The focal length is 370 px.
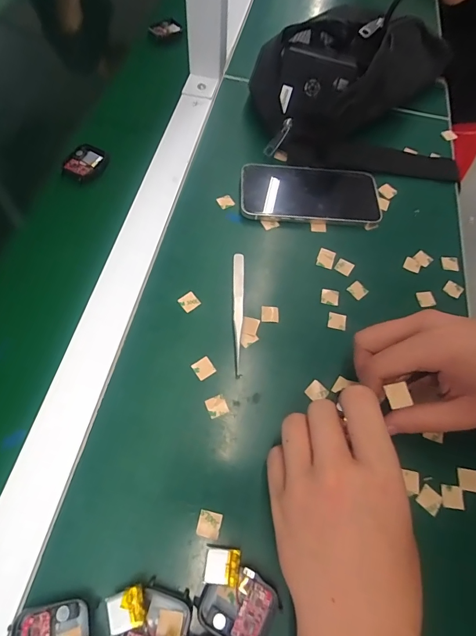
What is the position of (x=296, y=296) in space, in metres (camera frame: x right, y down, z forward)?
(0.054, -0.020, 0.343)

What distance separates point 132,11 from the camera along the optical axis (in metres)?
1.52

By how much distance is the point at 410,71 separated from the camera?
1.495ft

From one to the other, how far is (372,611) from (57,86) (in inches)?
81.57

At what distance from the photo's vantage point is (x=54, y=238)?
39.15 inches

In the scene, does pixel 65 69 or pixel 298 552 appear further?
pixel 65 69

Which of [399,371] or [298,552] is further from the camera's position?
[399,371]

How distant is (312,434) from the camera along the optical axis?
8.92 inches

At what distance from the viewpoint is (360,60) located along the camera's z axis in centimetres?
41.3

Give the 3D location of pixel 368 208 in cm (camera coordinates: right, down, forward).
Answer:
(13.6, -11.4, 38.6)

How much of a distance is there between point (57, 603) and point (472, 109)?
4.227 feet

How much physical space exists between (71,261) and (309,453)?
38.96 inches

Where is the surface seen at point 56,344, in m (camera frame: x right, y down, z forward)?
(-0.519, 0.076, 1.065)

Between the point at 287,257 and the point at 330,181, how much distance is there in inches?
4.22

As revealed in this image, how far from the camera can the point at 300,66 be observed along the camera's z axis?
1.244ft

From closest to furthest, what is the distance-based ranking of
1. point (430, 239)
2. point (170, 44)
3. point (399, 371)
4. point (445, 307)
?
point (399, 371) < point (445, 307) < point (430, 239) < point (170, 44)

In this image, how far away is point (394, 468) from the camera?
0.658 feet

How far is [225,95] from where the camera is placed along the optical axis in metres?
0.48

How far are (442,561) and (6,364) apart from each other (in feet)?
3.47

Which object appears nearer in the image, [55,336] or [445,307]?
[445,307]

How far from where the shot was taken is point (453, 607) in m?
0.28

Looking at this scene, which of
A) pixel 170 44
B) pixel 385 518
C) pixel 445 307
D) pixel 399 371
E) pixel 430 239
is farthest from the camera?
pixel 170 44

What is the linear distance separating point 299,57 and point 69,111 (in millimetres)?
1786
